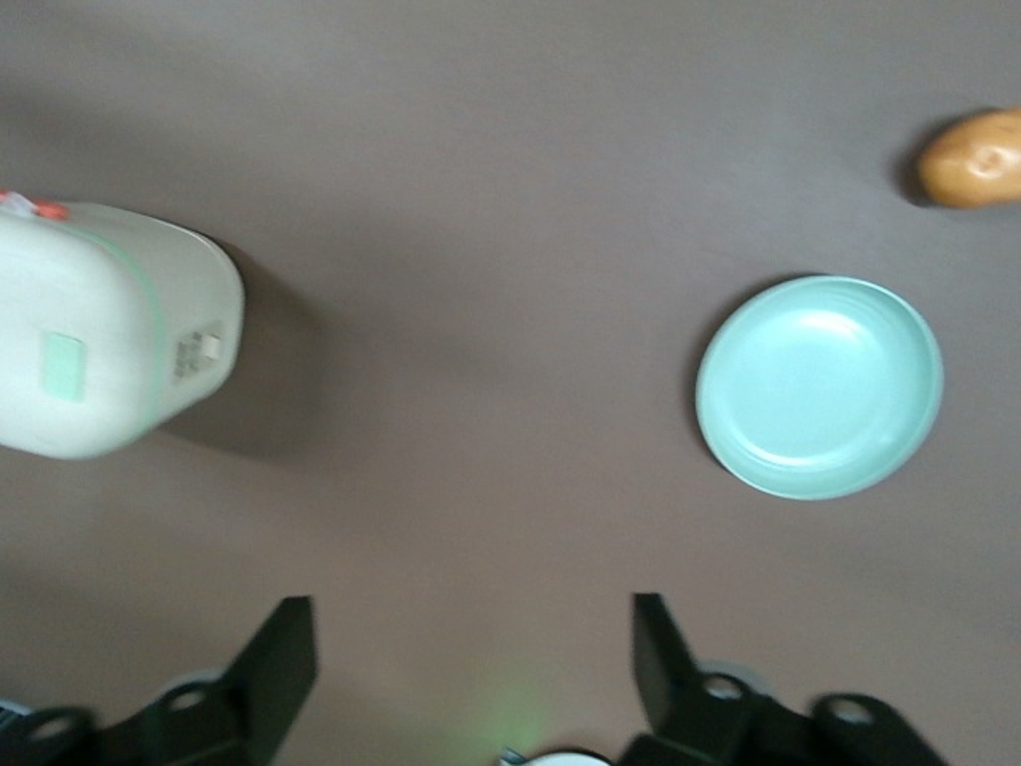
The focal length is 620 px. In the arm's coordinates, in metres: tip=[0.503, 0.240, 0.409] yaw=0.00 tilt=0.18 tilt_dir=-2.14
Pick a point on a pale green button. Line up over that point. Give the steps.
Pale green button: at (61, 350)
Where the gripper would land: (553, 315)
Offset right in the image: about -0.313 m
Offset up in the image: about 0.010 m (measured in the arm's xy plane; from this camera angle, the point appears below the landing spot)
Image right, in the arm's axes = (cos(yaw), sin(yaw)) = (cos(0.00), sin(0.00)) = (1.000, 0.000)
Image up, in the arm's axes = (-sin(yaw), cos(yaw)) = (0.000, 1.000)
Move = offset right * image right + offset up * image up = -0.313 * (1.000, 0.000) + 0.010 * (0.000, 1.000) = (-0.313, 0.010) m
Goal = tip + move = (0.503, 0.240) + (-0.313, 0.010) = (0.190, 0.250) m
Distance to move = sqrt((-0.313)^2 + 0.010^2) = 0.313 m
Lined up before moving (within 0.02 m)? 0.313 >= 0.02, so no
